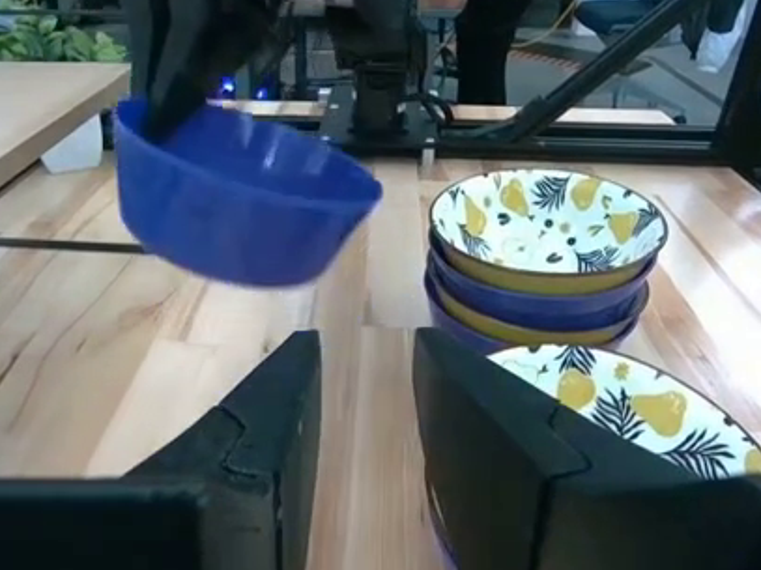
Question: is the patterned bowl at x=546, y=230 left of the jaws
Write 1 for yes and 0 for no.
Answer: 0

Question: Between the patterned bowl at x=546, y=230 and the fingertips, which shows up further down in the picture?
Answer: the fingertips

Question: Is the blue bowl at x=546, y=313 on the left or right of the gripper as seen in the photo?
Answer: right

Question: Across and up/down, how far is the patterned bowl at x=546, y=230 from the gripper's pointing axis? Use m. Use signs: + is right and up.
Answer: (0.131, -0.058)

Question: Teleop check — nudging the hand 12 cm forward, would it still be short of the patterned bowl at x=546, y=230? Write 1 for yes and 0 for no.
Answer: 1

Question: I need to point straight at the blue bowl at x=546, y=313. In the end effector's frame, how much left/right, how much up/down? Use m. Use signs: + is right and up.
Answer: (0.101, -0.072)

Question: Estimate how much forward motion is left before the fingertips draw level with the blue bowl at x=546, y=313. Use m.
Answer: 0.171

